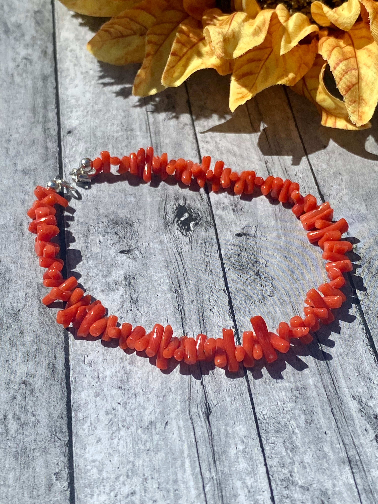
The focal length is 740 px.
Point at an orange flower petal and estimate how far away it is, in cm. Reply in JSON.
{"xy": [269, 66], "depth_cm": 17.8}
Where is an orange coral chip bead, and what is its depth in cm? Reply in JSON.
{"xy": [263, 338], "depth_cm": 15.7}
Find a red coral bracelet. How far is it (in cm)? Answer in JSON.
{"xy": [163, 336], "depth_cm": 15.6}
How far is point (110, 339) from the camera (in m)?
0.159
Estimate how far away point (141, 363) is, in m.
0.158
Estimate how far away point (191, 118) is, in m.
0.195
